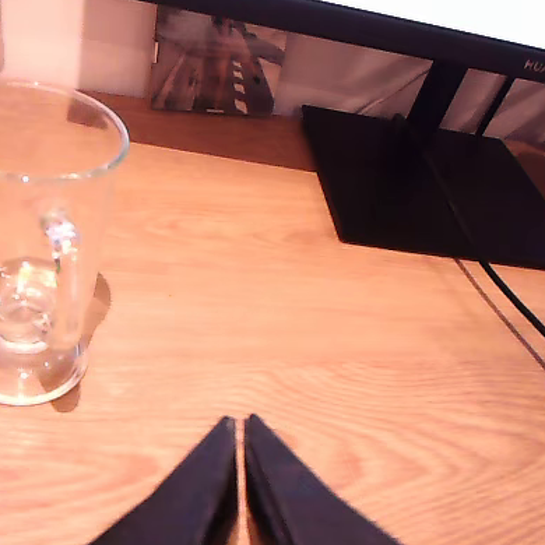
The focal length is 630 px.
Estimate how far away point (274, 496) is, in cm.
9.5
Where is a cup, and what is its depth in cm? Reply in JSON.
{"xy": [28, 241], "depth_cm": 19.8}
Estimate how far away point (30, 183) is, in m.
0.182
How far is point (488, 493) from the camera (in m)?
0.280
